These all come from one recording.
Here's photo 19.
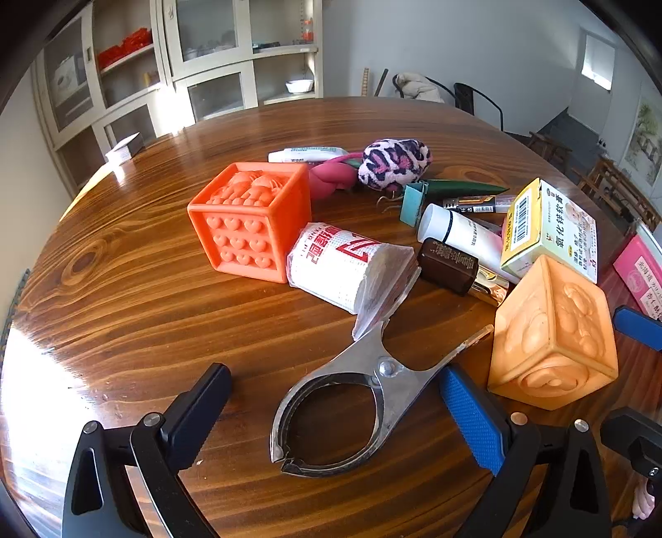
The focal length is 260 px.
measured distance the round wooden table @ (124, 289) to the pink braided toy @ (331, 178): 0.186 meters
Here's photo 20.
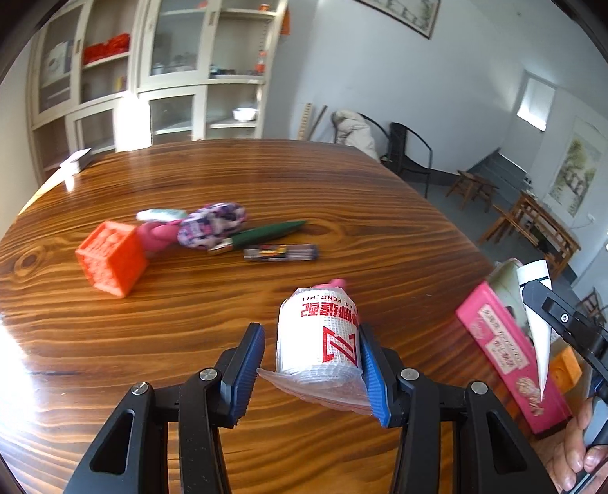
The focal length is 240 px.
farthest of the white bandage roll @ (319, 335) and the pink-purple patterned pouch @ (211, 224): the pink-purple patterned pouch
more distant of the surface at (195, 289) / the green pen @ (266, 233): the green pen @ (266, 233)
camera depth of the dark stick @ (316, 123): 1.772 meters
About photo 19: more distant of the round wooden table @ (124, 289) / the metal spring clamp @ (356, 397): the round wooden table
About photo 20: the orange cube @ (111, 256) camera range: 0.167 meters
